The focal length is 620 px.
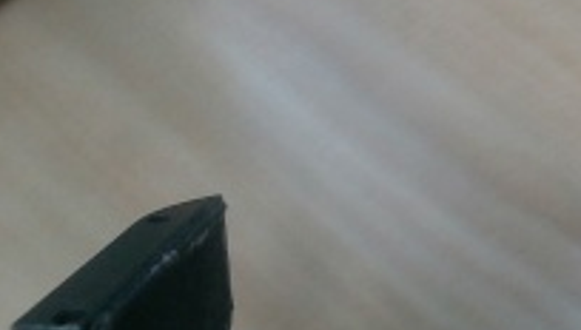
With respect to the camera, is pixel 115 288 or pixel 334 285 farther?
pixel 334 285

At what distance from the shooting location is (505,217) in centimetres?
14.5

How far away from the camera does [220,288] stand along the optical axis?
0.10 meters

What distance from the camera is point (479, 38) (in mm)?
167

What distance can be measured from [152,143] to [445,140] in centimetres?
7.3

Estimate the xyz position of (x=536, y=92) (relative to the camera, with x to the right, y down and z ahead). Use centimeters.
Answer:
(6.6, -2.0, 15.9)

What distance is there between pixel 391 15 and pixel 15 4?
0.326ft

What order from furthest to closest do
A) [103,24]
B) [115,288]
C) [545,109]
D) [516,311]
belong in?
[103,24], [545,109], [516,311], [115,288]

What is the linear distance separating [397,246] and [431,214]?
1.2 cm

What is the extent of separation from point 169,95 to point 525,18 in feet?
0.33

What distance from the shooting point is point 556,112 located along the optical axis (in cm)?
15.6

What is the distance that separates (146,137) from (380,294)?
0.227 ft

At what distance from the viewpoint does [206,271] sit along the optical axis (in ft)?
0.30

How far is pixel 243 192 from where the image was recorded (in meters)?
0.15

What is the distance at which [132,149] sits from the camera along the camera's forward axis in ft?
0.53

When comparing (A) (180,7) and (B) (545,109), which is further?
(A) (180,7)

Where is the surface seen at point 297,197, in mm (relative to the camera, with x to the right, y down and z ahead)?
(2, 8, 152)

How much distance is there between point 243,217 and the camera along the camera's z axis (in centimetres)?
15.1

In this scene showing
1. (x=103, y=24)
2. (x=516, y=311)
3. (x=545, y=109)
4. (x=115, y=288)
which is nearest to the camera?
(x=115, y=288)

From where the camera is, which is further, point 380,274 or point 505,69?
point 505,69

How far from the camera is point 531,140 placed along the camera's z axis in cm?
15.3

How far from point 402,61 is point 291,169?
0.141 feet

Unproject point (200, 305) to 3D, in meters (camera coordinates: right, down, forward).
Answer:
(-0.012, 0.020, 0.090)
